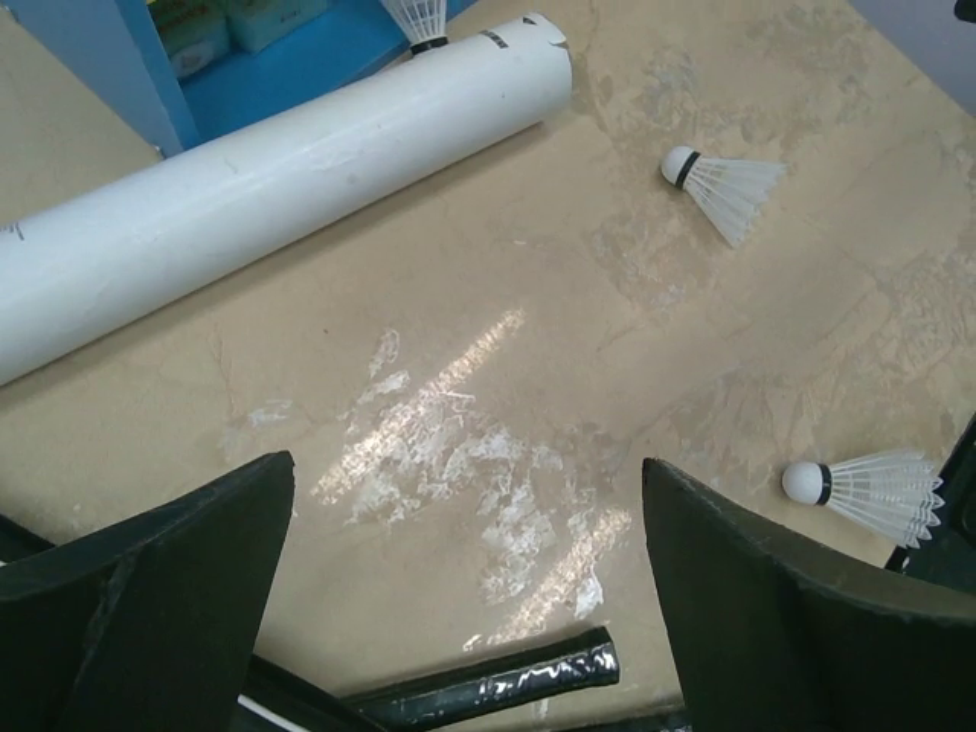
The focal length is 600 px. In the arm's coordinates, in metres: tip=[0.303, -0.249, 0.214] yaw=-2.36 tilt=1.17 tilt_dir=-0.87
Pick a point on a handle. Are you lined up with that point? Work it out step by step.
Handle: at (504, 679)
Where the gripper would land if lowered vertically: (418, 523)
Error right in the picture ~ 0.046 m
Error up in the picture ~ -0.079 m
Picture right, in the arm's axes = (cos(yaw), sin(yaw)) = (cos(-2.36), sin(-2.36)) = (-0.710, -0.704)
Picture up, in the arm's axes = (-sin(yaw), cos(yaw)) = (0.704, -0.710)
Move = error right * picture right + error up * picture up = 0.046 * (-0.710, -0.704) + (-0.079) * (0.704, -0.710) = (-0.088, 0.024) m
Goal = tip + move = (0.303, -0.249) + (-0.088, 0.024) = (0.215, -0.225) m
Length of the move = sqrt((-0.088)**2 + 0.024**2) = 0.091 m
Lined up (within 0.02 m)? 0.091 >= 0.02, so no
